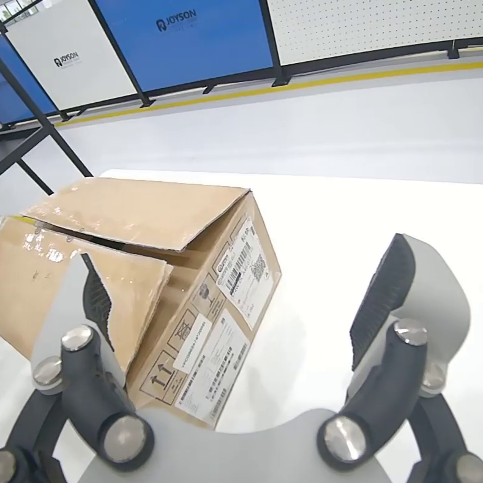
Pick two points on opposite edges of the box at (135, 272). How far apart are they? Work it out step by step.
Real size ≈ 34.3 cm
Edge pixels: (11, 217), (257, 327)
Size in pixels = √((257 - 11)² + (327 - 217)²) = 269 px
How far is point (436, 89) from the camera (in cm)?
172.7
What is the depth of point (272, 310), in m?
0.384
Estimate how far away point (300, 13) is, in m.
2.046
